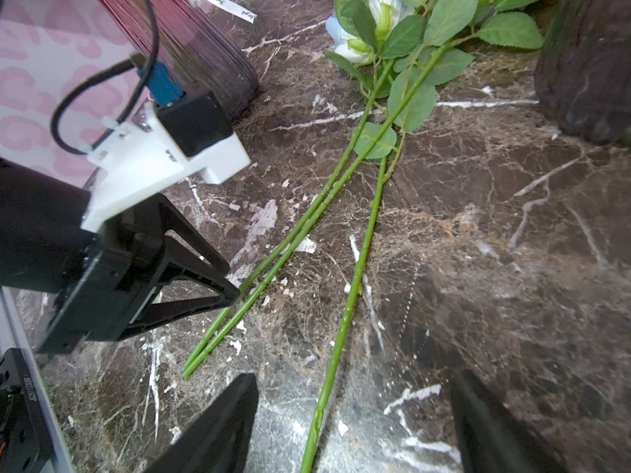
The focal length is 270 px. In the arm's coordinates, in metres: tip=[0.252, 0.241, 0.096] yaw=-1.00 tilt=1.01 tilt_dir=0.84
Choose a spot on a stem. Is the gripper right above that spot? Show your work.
Stem: pixel (329, 380)
Spot straight below the gripper: (405, 389)
Offset right in the image ≈ -0.046 m
Offset up in the image ≈ 0.004 m
Image right, in the arm's axes = (cos(yaw), sin(yaw)) = (cos(-1.00), sin(-1.00)) = (0.540, -0.841)
Image up, in the arm's axes = (-sin(yaw), cos(yaw)) = (0.841, 0.540)
Move = offset right × image right + offset up × image up = -0.046 × (0.540, -0.841) + 0.004 × (0.841, 0.540) = (-0.021, 0.041) m
Goal = tip + move = (0.252, 0.241) + (-0.021, 0.041) = (0.231, 0.282) m
Distance to move = √((-0.021)² + 0.041²) = 0.046 m
Lined up (within 0.02 m)? 0.046 ≥ 0.02, so no
